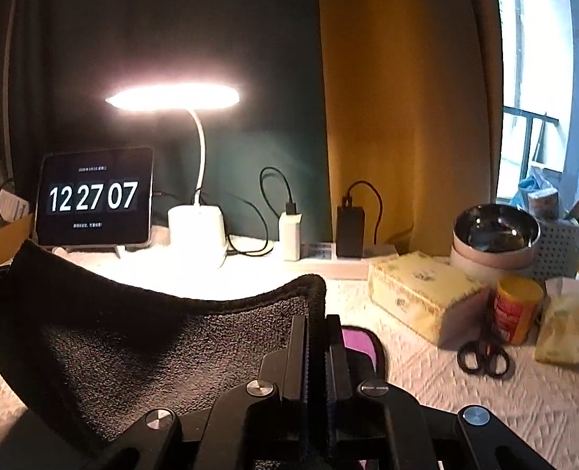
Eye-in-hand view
- Is it more than 8 cm from the camera to pixel (168,345)?
(A) No (B) Yes
- B
- Is it more than 4 cm from the camera to pixel (246,439)?
(A) No (B) Yes
- B
- Is it more than 30 cm from the camera to pixel (84,115)?
(A) No (B) Yes
- B
- Is it more than 87 cm from the camera to pixel (371,249)?
(A) No (B) Yes
- A
